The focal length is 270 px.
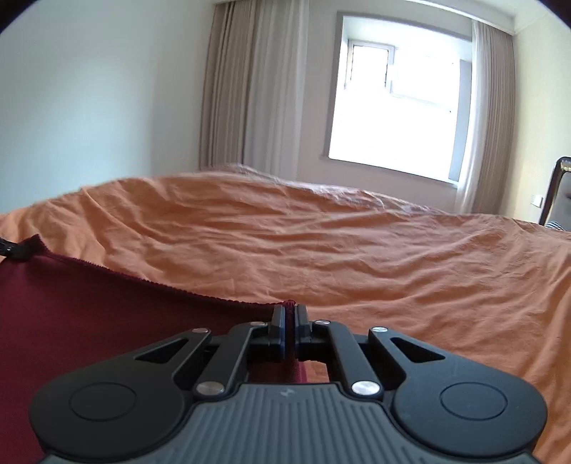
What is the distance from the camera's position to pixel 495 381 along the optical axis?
4.8 cm

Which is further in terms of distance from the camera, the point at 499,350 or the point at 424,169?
the point at 424,169

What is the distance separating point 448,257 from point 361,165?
2.255 m

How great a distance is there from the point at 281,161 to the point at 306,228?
7.326 ft

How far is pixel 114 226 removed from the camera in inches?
17.31

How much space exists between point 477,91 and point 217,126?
2.710 m

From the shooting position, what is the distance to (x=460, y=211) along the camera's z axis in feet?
7.122

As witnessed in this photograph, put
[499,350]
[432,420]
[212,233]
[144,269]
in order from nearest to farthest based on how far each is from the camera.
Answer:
1. [432,420]
2. [499,350]
3. [144,269]
4. [212,233]

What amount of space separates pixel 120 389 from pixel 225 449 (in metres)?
0.033

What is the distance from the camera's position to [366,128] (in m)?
2.547

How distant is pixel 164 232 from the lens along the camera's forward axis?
1.483 ft

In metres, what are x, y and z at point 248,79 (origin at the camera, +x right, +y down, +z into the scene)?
(-0.431, -1.758, 2.331)

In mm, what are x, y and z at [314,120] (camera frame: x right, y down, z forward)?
(245, -1278, 2425)

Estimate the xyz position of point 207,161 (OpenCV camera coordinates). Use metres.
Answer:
(-0.924, -0.983, 2.773)

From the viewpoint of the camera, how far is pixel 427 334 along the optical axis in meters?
0.267

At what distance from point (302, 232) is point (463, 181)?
242.6cm

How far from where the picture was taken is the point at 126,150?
5.756 feet

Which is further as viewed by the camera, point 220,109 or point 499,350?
point 220,109

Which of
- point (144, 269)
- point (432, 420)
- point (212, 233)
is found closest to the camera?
point (432, 420)

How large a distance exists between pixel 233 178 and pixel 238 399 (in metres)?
0.628

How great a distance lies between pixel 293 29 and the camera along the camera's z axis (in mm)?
1981

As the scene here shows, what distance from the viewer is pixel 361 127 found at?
2557mm

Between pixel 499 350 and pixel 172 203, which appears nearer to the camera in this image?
pixel 499 350
